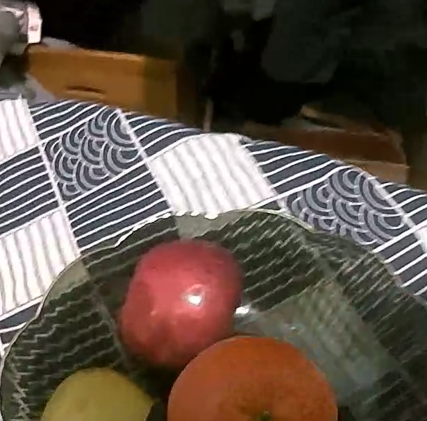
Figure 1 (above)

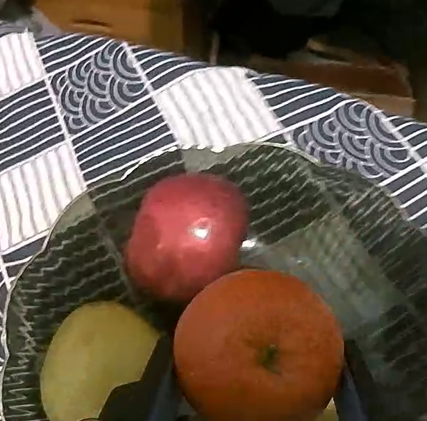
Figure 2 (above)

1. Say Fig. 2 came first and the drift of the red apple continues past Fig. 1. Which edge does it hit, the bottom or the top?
The bottom
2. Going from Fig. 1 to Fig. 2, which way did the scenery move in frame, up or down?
Up
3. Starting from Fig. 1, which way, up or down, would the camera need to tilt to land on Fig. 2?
Down
